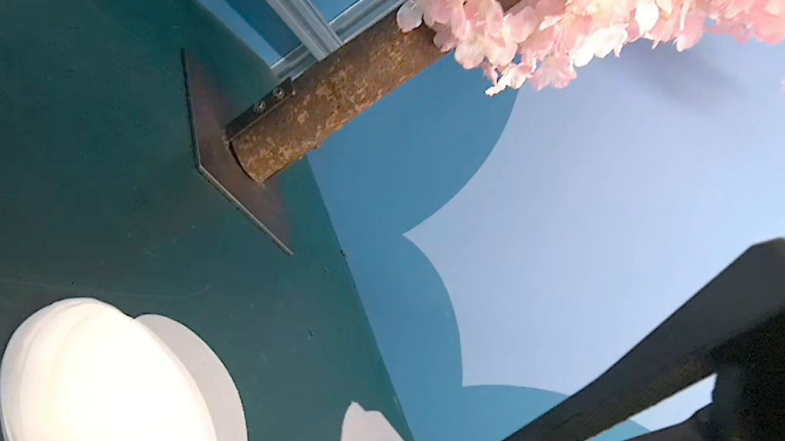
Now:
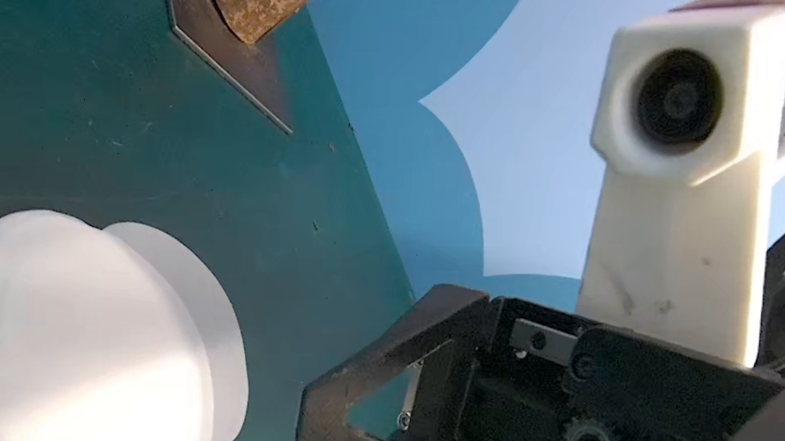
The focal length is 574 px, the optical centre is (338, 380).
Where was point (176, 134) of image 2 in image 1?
[197, 248]
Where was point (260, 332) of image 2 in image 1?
[260, 416]
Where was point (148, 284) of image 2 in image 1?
[169, 366]
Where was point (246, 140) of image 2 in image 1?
[253, 258]
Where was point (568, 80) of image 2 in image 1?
[530, 220]
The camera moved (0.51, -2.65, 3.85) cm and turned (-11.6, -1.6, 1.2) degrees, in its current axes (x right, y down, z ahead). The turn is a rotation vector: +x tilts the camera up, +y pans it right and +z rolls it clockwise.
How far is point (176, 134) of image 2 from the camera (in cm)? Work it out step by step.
Match in image 1: (197, 248)
Lens distortion: small, but non-square pixels can throw off triangulation
Estimated depth: about 34.1 cm
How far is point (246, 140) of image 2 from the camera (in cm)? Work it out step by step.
Match in image 1: (253, 258)
Lens distortion: small, but non-square pixels can throw off triangulation
Estimated depth: about 41.0 cm
